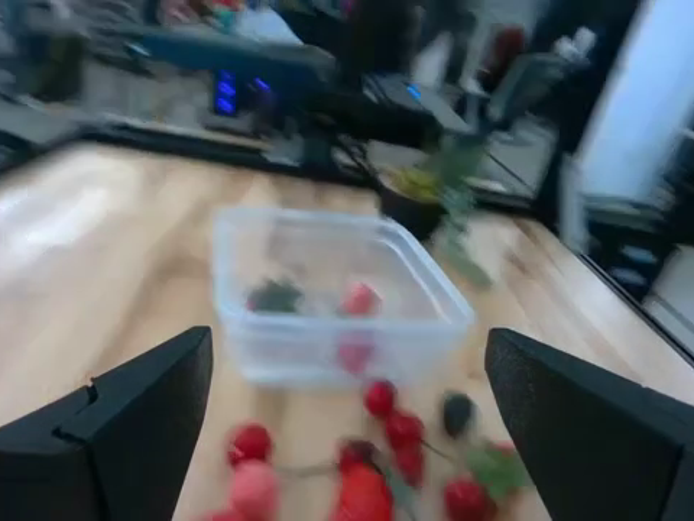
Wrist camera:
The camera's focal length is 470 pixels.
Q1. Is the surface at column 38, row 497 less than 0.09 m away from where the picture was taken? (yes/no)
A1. Yes.

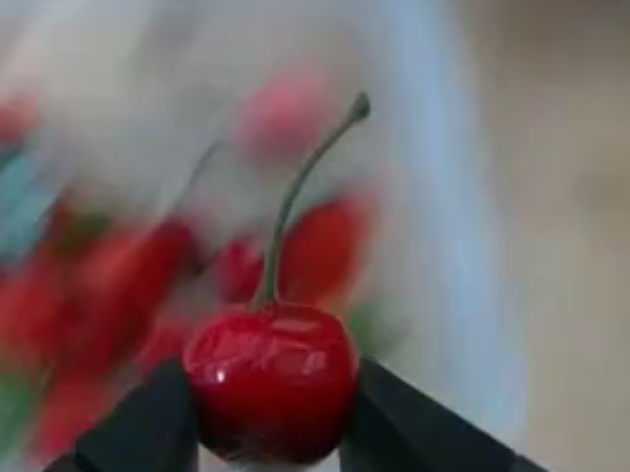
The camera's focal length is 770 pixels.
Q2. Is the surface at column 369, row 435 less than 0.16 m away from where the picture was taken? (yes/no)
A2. Yes.

